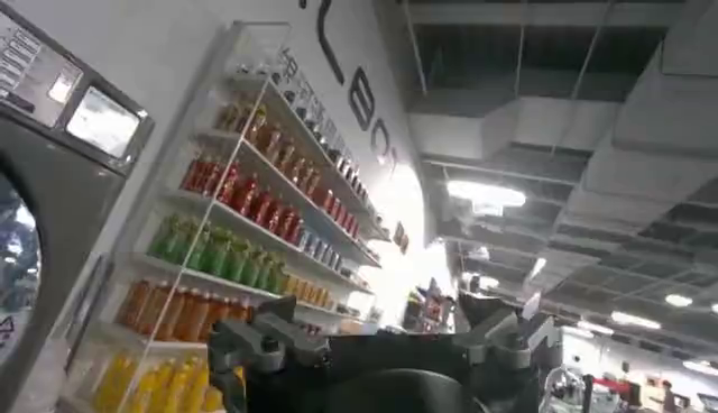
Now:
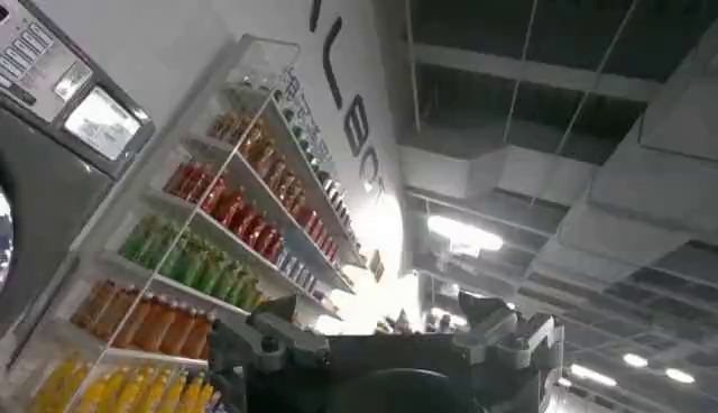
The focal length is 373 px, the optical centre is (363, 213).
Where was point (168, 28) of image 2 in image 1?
[158, 26]
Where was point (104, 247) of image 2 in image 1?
[134, 249]
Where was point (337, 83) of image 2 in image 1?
[335, 58]
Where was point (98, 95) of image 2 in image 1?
[93, 96]
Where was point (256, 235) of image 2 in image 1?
[275, 220]
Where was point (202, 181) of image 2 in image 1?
[215, 173]
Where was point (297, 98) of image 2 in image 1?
[297, 78]
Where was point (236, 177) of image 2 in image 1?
[247, 166]
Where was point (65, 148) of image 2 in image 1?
[72, 151]
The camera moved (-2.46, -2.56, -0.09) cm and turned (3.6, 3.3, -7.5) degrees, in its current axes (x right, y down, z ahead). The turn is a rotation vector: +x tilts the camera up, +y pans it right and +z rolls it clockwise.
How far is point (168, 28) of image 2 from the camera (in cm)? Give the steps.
In image 1: (158, 26)
Lens distortion: small
Corrected for the turn = (158, 26) rotated by (-3.6, -3.3, 7.5) degrees = (161, 23)
Disparity in x = 161 - 168 = -7 px, too small to triangulate
Depth by eye ≈ 156.9 cm
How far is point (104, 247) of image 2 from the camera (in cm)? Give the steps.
In image 1: (134, 249)
Lens distortion: small
Corrected for the turn = (134, 249) rotated by (-3.6, -3.3, 7.5) degrees = (97, 242)
Disparity in x = 97 - 104 = -7 px, too small to triangulate
Depth by eye ≈ 151.8 cm
